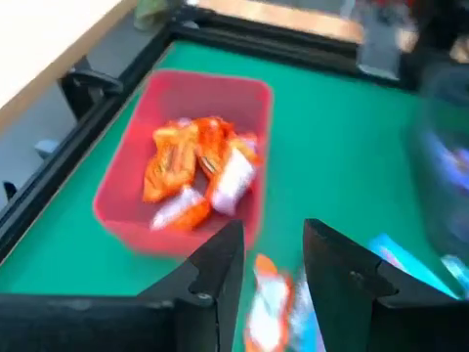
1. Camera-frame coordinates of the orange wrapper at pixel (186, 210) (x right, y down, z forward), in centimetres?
[-4.1, 2.7, 27.5]
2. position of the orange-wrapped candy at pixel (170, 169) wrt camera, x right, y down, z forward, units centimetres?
[-6.2, -0.9, 31.0]
